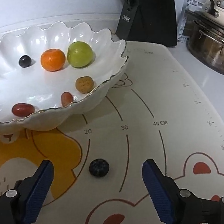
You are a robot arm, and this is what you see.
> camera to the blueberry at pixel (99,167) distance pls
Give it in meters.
The blueberry at pixel (99,167) lies at roughly 0.159 meters from the camera.
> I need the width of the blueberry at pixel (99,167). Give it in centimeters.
Side to side, the width of the blueberry at pixel (99,167) is about 2.2 centimeters.
